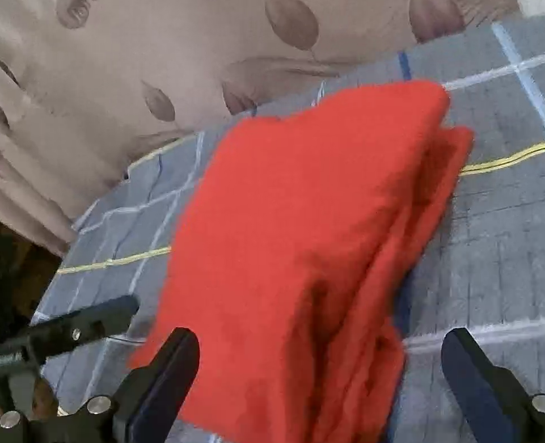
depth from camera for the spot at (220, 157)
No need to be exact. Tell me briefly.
Roughly 0.28 m from the viewpoint.

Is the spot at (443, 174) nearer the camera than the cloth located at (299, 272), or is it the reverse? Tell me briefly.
The cloth located at (299, 272), I think.

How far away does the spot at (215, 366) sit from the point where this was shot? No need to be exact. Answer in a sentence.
It's roughly 0.19 m from the lens.

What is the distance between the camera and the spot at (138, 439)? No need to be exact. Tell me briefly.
Roughly 0.07 m.

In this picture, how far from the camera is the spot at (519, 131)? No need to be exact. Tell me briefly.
Approximately 0.18 m.

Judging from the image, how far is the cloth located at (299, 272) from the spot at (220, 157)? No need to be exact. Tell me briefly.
approx 0.15 m

